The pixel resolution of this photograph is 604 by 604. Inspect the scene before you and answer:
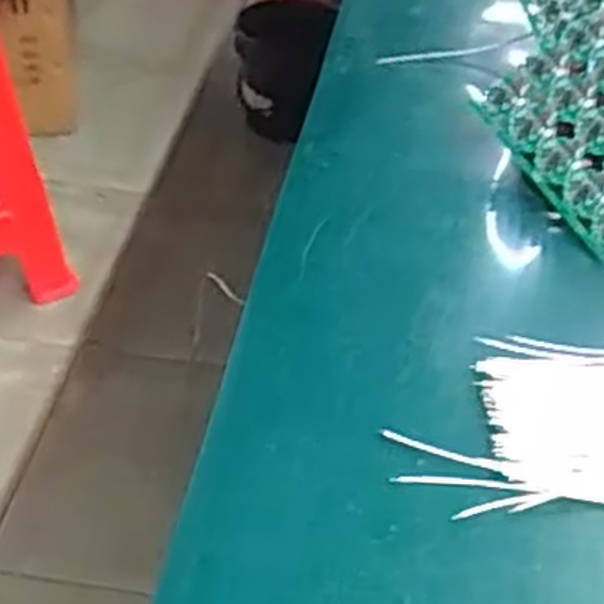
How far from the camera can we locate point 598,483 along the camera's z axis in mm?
358

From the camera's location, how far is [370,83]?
1.898ft

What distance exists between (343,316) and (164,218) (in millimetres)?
1158

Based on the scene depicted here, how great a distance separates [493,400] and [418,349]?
3.8 centimetres

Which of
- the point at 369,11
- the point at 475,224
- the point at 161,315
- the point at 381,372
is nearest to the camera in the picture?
the point at 381,372

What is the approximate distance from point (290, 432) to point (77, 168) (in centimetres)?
152.2

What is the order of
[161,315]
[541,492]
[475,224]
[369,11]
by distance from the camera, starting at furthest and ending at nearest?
1. [161,315]
2. [369,11]
3. [475,224]
4. [541,492]

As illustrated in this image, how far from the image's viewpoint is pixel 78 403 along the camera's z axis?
1371 mm

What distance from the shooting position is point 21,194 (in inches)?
57.32

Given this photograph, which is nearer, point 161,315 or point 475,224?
point 475,224

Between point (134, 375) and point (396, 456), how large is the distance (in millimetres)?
1085

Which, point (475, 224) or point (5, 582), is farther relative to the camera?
point (5, 582)

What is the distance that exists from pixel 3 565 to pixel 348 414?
89.6 centimetres

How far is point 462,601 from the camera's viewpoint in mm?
318

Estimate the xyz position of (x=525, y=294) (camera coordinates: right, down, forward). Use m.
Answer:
(0.095, -0.002, 0.441)

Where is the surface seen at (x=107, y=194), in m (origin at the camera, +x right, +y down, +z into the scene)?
(-0.329, -0.178, 1.775)

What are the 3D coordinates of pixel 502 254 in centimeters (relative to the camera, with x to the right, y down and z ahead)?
(8.9, -2.0, 46.1)

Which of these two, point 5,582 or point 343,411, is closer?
point 343,411

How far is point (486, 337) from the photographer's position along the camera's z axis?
0.41 metres

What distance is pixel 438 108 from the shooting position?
54.4 centimetres

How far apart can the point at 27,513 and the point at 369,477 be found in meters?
0.95

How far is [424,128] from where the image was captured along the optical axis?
53.1cm

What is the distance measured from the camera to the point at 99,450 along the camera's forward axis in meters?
1.28
